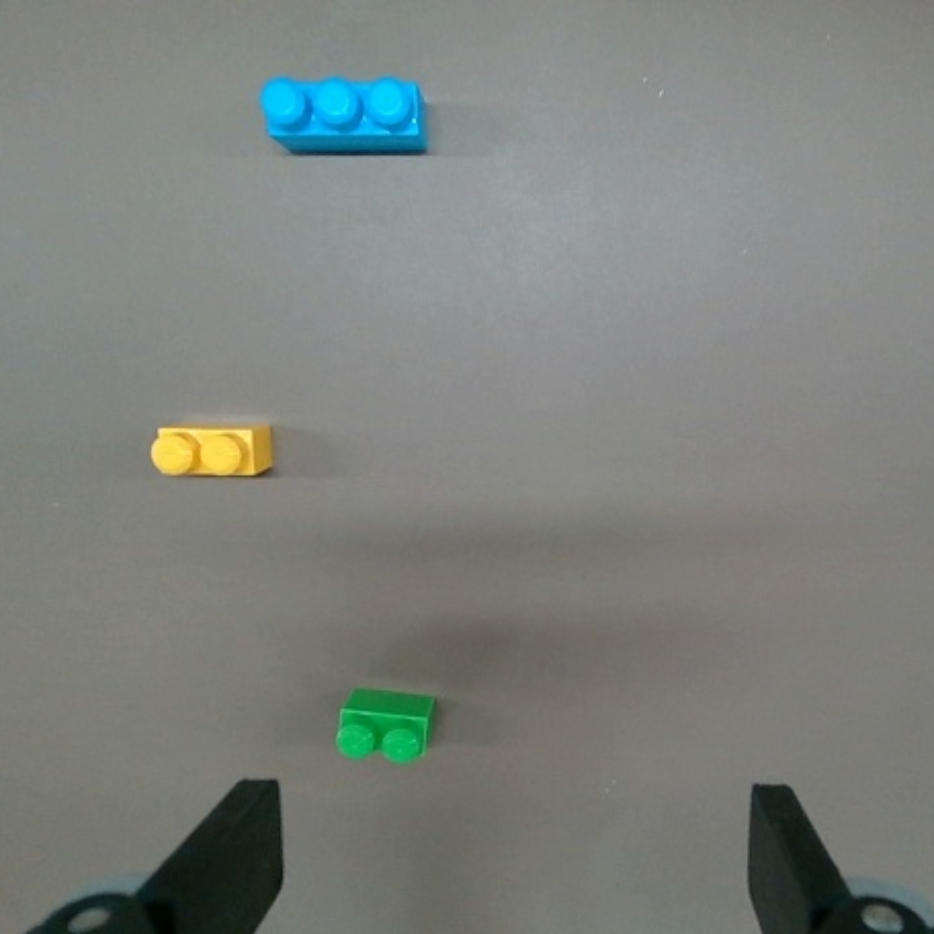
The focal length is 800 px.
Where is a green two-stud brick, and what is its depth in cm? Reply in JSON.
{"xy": [384, 722], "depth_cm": 56.1}
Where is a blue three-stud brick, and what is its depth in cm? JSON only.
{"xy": [341, 113], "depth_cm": 47.7}
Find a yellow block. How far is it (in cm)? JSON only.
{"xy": [218, 453], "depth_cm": 51.5}
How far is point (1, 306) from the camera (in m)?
0.538
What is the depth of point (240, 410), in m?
0.558
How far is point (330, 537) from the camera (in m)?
0.578
